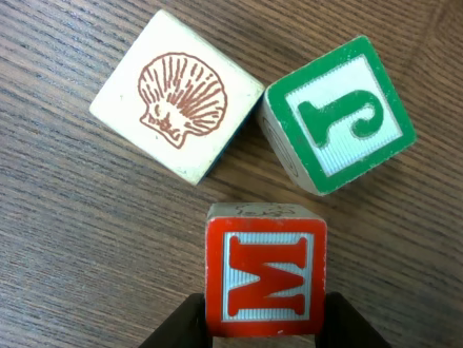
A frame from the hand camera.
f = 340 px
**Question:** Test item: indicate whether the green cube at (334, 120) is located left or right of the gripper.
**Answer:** right

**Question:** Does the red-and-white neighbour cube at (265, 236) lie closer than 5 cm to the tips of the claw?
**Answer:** yes

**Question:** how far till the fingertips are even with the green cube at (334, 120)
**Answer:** 11 mm

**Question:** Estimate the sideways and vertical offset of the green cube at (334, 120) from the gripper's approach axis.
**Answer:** right: 17 mm / up: 51 mm

